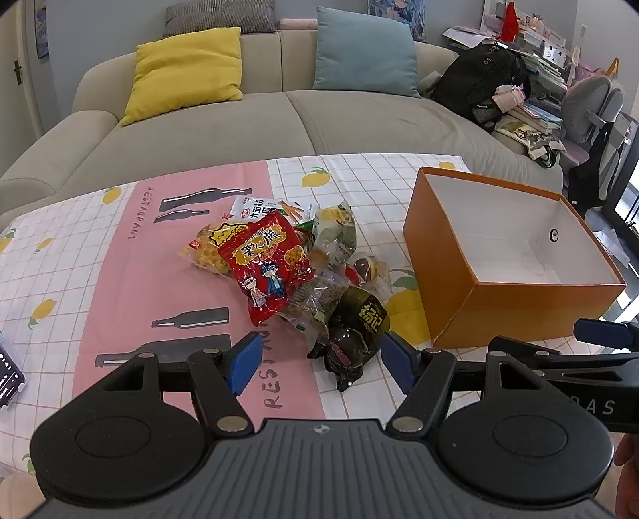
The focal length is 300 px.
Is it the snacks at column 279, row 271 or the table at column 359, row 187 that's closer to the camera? the snacks
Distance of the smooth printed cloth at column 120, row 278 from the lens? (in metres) Around 0.360 m.
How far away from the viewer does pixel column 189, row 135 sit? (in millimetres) Roughly 690 mm from the viewpoint.
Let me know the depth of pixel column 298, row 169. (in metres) Roughly 0.577 m.
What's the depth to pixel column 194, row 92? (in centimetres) Around 81.6 cm.
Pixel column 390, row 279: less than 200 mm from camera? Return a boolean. False
